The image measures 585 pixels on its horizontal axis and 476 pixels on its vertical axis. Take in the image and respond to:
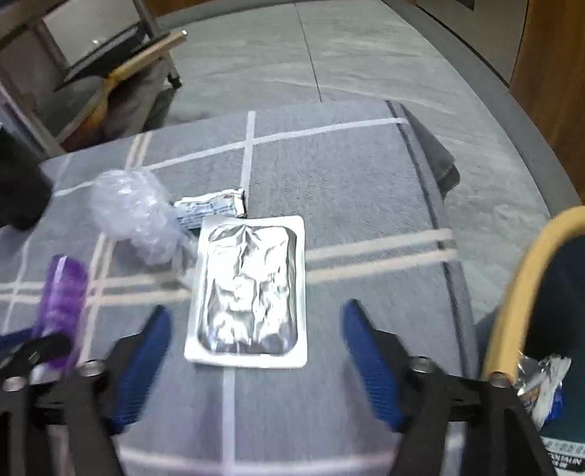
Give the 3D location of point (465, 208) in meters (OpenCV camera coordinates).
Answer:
(0.307, -0.050, 0.454)

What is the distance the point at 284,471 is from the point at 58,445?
171mm

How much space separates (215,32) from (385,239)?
1273 mm

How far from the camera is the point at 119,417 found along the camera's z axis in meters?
0.056

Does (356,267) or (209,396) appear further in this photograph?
(356,267)

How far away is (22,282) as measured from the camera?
201 mm

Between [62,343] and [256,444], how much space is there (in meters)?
0.148

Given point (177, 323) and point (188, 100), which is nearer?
point (177, 323)

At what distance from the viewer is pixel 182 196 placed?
227mm

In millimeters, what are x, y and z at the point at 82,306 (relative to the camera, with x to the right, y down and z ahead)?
(-165, 56, 185)

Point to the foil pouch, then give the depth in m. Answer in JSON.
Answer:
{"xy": [248, 293], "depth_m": 0.165}

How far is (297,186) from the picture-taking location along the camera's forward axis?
216mm

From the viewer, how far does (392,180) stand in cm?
20.6

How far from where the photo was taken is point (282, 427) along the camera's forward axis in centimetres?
13.5

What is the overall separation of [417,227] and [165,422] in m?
0.202

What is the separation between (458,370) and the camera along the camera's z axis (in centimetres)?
13.5

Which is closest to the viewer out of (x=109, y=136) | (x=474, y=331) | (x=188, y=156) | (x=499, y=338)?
(x=499, y=338)

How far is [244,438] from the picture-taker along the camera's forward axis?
0.133 m
